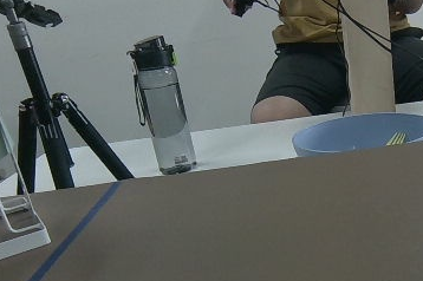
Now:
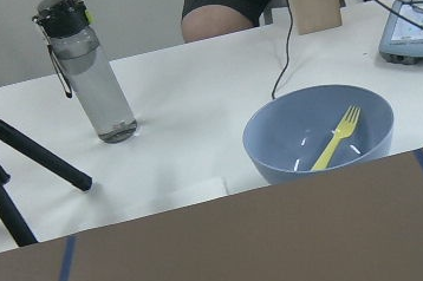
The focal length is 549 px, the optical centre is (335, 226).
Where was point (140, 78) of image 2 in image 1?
[208, 141]
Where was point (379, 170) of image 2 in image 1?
[418, 145]
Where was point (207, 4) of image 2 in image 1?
[276, 95]
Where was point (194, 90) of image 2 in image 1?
[254, 146]
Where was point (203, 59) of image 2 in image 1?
[267, 131]
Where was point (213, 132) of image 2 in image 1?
hidden
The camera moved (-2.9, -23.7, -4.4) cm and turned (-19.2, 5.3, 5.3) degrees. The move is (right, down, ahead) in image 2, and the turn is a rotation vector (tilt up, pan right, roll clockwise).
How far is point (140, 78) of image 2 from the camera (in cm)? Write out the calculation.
Same point in image 1: (208, 141)
Lens distortion: small
With the camera's turn undone = (208, 141) rotated by (19.2, -5.3, -5.3) degrees = (116, -54)
Shift in y = -54 − 78 = -132 px
Pixels from centre = -54 − 226 = -280 px
Depth = (focal length × move down − pixels from centre × move ahead) / shift = (549 × (-23.7) − (-280) × (-4.4)) / (-132) = (-13011.3 − 1232) / (-132) = -14243.3 / (-132) = 107.9 cm
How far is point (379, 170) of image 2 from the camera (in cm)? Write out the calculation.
Same point in image 1: (418, 145)
Lens distortion: small
With the camera's turn undone = (418, 145) rotated by (19.2, -5.3, -5.3) degrees = (355, -65)
Shift in y = -65 − 170 = -235 px
Pixels from centre = -65 − 226 = -291 px
Depth = (focal length × move down − pixels from centre × move ahead) / shift = (549 × (-23.7) − (-291) × (-4.4)) / (-235) = (-13011.3 − 1280.4) / (-235) = -14291.7 / (-235) = 60.8 cm
